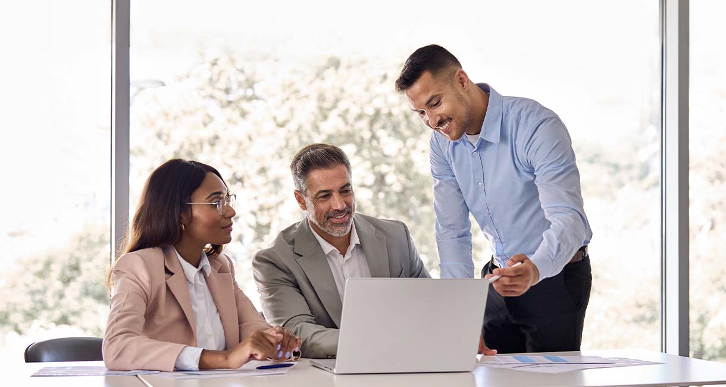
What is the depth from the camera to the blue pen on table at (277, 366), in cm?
448.2
